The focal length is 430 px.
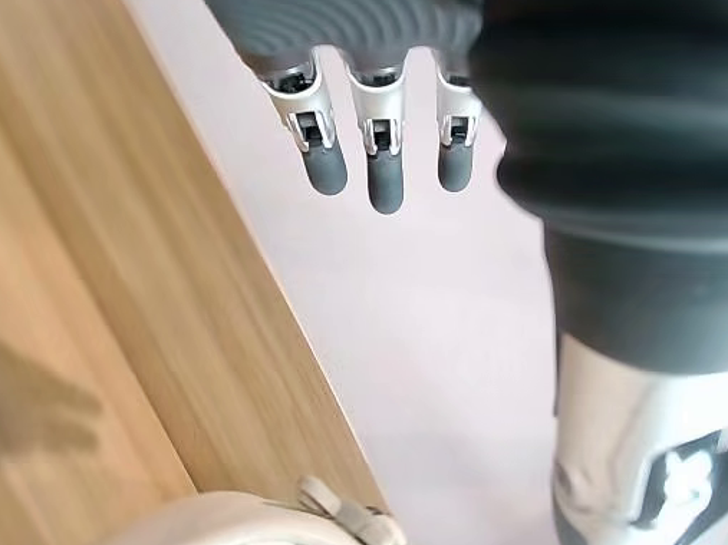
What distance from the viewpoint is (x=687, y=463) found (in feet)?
0.23

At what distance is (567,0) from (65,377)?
17.7 cm

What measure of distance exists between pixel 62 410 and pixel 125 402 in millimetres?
18

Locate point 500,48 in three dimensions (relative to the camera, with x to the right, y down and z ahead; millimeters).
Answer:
(17, -28, 52)

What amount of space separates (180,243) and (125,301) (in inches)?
1.09

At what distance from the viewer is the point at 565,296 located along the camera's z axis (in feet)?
0.22

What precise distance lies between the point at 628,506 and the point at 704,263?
56mm

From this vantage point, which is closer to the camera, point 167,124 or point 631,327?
point 631,327

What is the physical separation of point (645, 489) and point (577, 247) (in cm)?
5.1

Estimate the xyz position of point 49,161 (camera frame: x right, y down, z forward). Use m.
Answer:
(-0.108, -0.039, 0.160)

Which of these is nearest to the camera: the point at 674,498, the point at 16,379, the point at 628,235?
the point at 628,235

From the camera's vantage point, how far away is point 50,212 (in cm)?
15.9

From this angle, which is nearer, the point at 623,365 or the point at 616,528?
the point at 623,365

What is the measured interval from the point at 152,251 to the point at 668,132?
16.4 cm

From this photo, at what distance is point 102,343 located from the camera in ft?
0.53

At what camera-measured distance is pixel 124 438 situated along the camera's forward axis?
6.25 inches

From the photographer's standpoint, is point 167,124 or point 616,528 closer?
point 616,528

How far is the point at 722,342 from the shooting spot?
0.06m

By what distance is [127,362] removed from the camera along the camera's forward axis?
0.16 m

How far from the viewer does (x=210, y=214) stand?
0.17m

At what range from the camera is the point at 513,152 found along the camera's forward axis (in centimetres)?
6.1

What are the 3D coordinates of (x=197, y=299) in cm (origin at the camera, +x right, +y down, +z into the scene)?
(-6.2, 1.0, 17.0)

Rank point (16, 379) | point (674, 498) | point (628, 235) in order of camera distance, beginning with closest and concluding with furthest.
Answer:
point (628, 235) < point (674, 498) < point (16, 379)
